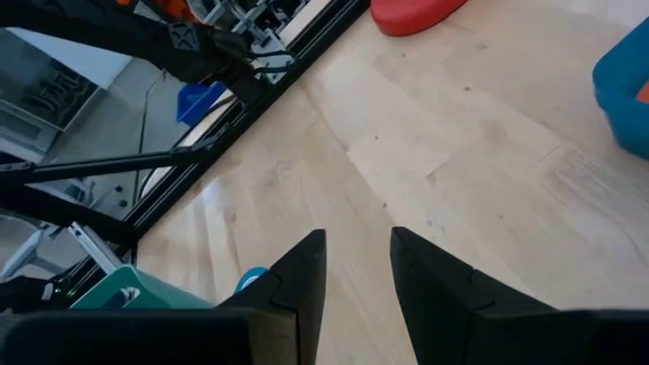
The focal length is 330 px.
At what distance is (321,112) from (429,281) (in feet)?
1.29

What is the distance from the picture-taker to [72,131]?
188.75 inches

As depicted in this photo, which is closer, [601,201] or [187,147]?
[601,201]

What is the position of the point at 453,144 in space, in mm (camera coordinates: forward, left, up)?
(299, -116, 37)

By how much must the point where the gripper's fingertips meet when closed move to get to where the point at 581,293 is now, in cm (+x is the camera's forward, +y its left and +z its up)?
(8.9, -14.5, -4.7)

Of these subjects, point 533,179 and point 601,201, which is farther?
point 533,179

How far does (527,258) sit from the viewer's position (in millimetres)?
224

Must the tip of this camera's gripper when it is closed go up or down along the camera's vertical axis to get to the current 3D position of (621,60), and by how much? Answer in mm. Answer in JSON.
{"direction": "up", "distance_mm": 93}

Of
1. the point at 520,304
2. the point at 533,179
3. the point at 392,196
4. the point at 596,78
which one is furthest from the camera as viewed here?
the point at 392,196

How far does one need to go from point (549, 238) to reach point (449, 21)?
0.27 metres

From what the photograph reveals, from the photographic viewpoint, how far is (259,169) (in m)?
0.48

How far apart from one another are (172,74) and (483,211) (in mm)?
425

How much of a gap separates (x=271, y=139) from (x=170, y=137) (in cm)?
291.9

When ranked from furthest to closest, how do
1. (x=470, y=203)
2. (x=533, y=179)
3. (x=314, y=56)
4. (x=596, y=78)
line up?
(x=314, y=56) → (x=470, y=203) → (x=533, y=179) → (x=596, y=78)

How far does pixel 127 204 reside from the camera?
304.9 centimetres

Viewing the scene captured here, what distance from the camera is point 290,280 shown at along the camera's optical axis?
6.9 cm

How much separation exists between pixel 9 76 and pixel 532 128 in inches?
220.84

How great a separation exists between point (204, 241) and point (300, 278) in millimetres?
447

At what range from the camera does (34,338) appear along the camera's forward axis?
0.117 feet

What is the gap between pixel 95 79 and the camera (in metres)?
4.37

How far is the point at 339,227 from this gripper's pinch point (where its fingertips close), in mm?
229

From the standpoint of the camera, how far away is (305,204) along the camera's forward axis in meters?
0.38

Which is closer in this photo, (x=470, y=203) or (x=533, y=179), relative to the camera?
(x=533, y=179)

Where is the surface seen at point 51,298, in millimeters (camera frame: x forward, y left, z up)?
(641, 542, -223)

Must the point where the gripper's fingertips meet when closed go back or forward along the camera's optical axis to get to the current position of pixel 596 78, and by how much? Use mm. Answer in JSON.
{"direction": "forward", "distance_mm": 80}

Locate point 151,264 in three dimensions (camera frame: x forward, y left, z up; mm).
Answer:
(546, 292, -132)

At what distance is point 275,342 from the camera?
0.143 feet
